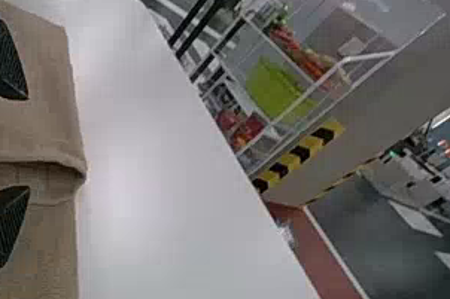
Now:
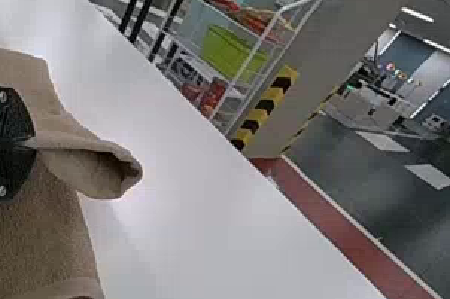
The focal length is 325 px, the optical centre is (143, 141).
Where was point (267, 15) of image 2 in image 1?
[326, 62]
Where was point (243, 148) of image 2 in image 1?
[265, 190]
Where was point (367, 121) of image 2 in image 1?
[403, 193]
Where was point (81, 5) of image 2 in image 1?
[137, 8]
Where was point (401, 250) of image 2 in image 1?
out of view
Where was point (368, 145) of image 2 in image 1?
[399, 218]
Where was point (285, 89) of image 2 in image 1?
[325, 142]
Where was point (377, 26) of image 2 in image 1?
[444, 99]
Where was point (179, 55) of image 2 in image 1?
[223, 80]
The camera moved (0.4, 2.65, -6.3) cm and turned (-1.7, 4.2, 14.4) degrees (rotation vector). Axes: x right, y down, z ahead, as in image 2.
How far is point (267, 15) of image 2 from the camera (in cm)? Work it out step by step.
In image 1: (326, 62)
Lens distortion: small
With the camera's turn undone = (326, 62) rotated by (1.7, -4.2, -14.4) degrees = (272, 16)
Shift in x = 272 − 267 = 5 px, too small to triangulate
Depth ≈ 161.6 cm
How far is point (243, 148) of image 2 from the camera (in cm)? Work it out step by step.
In image 1: (265, 190)
Lens distortion: small
With the camera's turn undone = (265, 190) rotated by (1.7, -4.2, -14.4) degrees = (245, 151)
Shift in y = 151 − 148 = 3 px, too small to triangulate
Depth ≈ 258.1 cm
